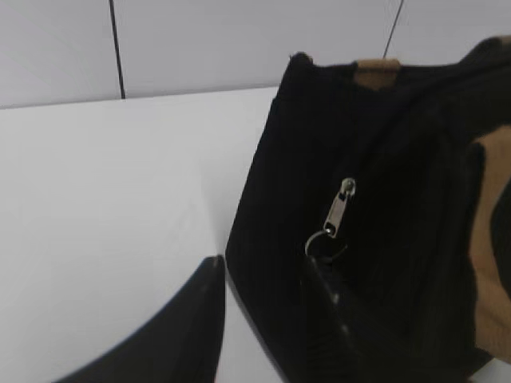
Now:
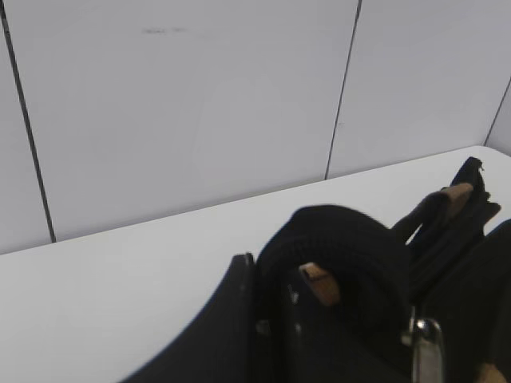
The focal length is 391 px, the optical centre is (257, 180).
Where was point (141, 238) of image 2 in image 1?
[200, 104]
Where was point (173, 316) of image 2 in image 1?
[225, 165]
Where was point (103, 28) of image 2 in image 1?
out of view
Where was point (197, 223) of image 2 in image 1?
[251, 99]
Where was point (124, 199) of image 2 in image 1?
[186, 66]
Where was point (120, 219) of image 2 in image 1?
[182, 86]
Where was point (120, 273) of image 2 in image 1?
[180, 128]
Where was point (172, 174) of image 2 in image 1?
[233, 47]
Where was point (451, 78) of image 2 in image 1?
out of view
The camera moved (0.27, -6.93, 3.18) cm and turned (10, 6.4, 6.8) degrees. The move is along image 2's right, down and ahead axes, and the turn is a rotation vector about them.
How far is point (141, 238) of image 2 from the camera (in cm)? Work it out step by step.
In image 1: (200, 104)
Lens distortion: small
Corrected for the turn = (200, 104) rotated by (-10, -6.4, -6.8) degrees = (151, 182)
Shift in y = 182 - 238 = -56 px
Pixels from centre = 182 - 180 = 2 px
Depth = (focal length × move down - pixels from centre × move ahead) / shift = (391 × (-6.93) - 2 × 3.18) / (-56) = (-2709.63 - 6.36) / (-56) = -2715.99 / (-56) = 48.5 cm
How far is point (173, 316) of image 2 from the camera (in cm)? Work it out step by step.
In image 1: (225, 165)
Lens distortion: small
Corrected for the turn = (225, 165) rotated by (-10, -6.4, -6.8) degrees = (182, 240)
Shift in y = 240 - 316 = -76 px
Pixels from centre = 240 - 180 = 60 px
Depth = (focal length × move down - pixels from centre × move ahead) / shift = (391 × (-6.93) - 60 × 3.18) / (-76) = (-2709.63 - 190.8) / (-76) = -2900.43 / (-76) = 38.2 cm
